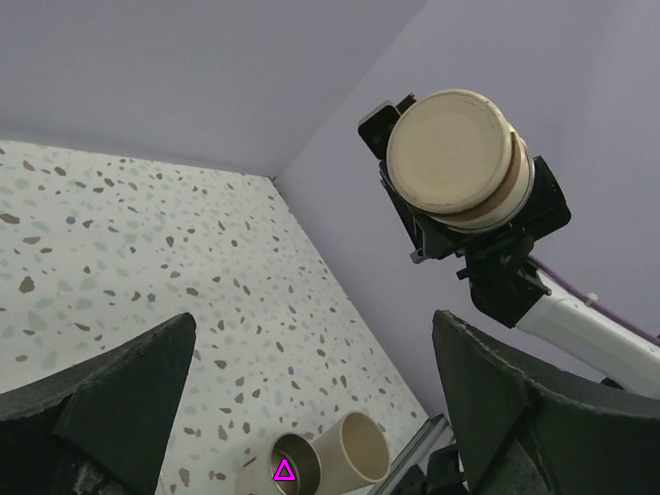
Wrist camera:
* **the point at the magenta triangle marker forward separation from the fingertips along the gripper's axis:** 51 millimeters.
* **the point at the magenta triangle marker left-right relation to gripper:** Left.
